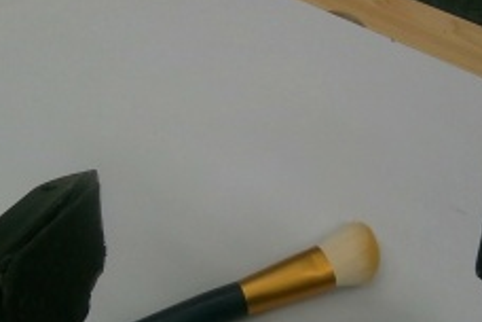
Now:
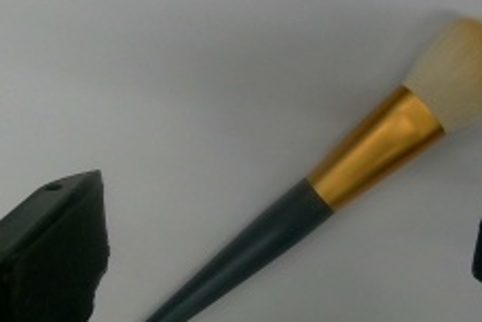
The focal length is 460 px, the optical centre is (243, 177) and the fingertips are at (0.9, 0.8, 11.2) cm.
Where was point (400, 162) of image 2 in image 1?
[303, 291]
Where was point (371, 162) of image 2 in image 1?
[284, 282]
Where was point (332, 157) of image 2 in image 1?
[258, 274]
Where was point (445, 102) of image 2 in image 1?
[338, 260]
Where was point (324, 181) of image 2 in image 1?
[250, 285]
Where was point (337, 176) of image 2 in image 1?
[259, 283]
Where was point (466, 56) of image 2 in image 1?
[355, 236]
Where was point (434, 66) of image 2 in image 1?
[336, 239]
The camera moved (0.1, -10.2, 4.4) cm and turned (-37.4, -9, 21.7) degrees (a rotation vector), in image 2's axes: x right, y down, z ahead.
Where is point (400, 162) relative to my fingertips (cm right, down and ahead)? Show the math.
Match in image 1: (303, 291)
Lens distortion: small
Without the rotation = (303, 291) rotated by (37.4, 9, -21.7) degrees = (368, -69)
Disparity in y = -69 - 162 = -231 px
Pixels from centre = -69 - 177 = -246 px
Depth = (focal length * move down - pixels from centre * move ahead) / disparity = (460 * (-10.2) - (-246) * 4.4) / (-231) = (-4692 - (-1082.4)) / (-231) = -3609.6 / (-231) = 15.6 cm
Right of the camera = (x - centre x) * depth / focal length = (400 - 243) * 15.6 / 460 = 5.3 cm
Down from the camera = (y - centre y) * depth / focal length = (162 - 177) * 15.6 / 460 = -0.5 cm
From the fingertips = (right, down, depth) - fingertips = (5.3, -0.5, 15.6) - (0.9, 0.8, 11.2) = (4.4, -1.3, 4.4) cm
Would the fingertips close on that exact spot? no
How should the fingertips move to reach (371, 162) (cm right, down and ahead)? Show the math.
Match in image 1: (284, 282)
Lens distortion: small
Without the rotation = (284, 282) rotated by (37.4, 9, -21.7) degrees = (344, -70)
Disparity in y = -70 - 162 = -232 px
Pixels from centre = -70 - 177 = -247 px
Depth = (focal length * move down - pixels from centre * move ahead) / disparity = (460 * (-10.2) - (-247) * 4.4) / (-232) = (-4692 - (-1086.8)) / (-232) = -3605.2 / (-232) = 15.5 cm
Right of the camera = (x - centre x) * depth / focal length = (371 - 243) * 15.5 / 460 = 4.3 cm
Down from the camera = (y - centre y) * depth / focal length = (162 - 177) * 15.5 / 460 = -0.5 cm
From the fingertips = (right, down, depth) - fingertips = (4.3, -0.5, 15.5) - (0.9, 0.8, 11.2) = (3.4, -1.3, 4.3) cm
Would the fingertips close on that exact spot? no
